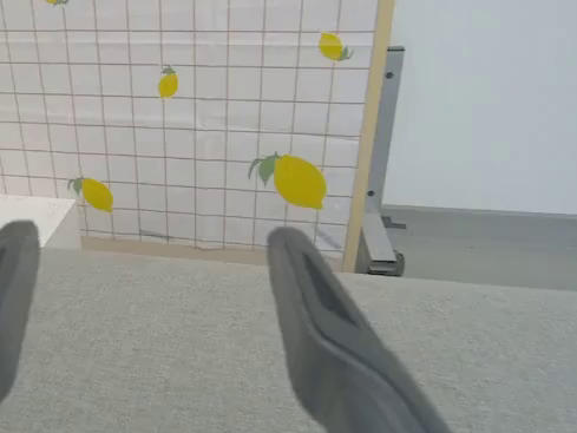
| range to the spot at pixel (411,217) | 107.4 centimeters. |
| farther-by the spot at pixel (342,184) vs the spot at pixel (238,394) | 55.3 centimeters. |
| farthest of the spot at pixel (353,76) and the spot at pixel (84,385) | The spot at pixel (353,76). |
| the spot at pixel (221,191) z-depth | 87.2 centimeters. |
| the spot at pixel (143,91) observed depth | 79.8 centimeters. |
| d(the spot at pixel (411,217), the spot at pixel (143,91)) | 51.7 centimeters. |
| the spot at pixel (221,191) distance from the spot at pixel (342,184) | 17.1 centimeters. |
